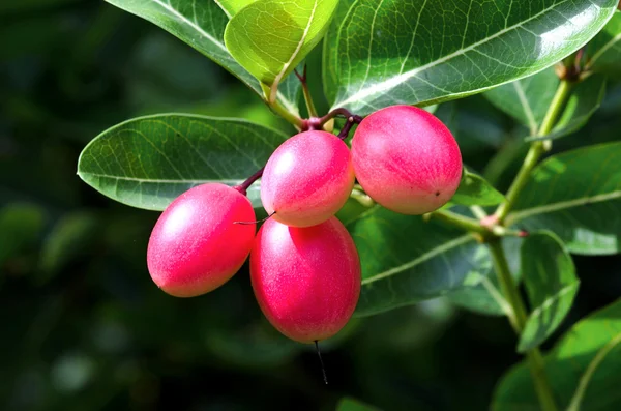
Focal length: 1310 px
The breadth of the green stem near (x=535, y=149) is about 0.3 centimeters.
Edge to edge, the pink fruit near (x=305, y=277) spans 1.8 centimeters.
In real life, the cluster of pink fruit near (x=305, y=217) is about 5.4 centimeters long.
